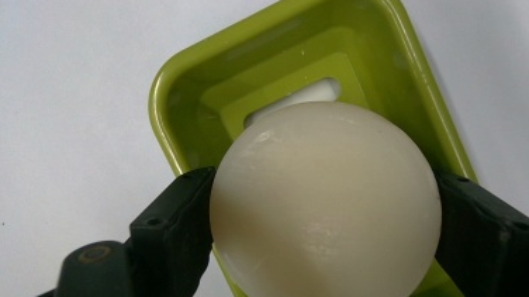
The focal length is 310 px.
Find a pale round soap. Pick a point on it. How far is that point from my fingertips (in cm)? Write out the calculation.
Where the fingertips would meet: pixel (313, 180), depth ≈ 11.2 cm
Pale round soap: pixel (325, 203), depth ≈ 7.6 cm
Ahead = object depth − fingertip depth = 7.6 − 11.2 = -3.6 cm
Right of the fingertips ≈ 0.0 cm
Down from the fingertips ≈ 0.4 cm
Total distance = √(ahead² + right² + down²) = √((-3.6)² + 0.0² + 0.4²) = 3.6 cm
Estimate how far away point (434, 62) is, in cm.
12.9
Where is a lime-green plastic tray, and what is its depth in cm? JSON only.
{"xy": [320, 37], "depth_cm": 11.6}
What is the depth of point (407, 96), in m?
0.11
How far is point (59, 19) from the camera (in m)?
0.14
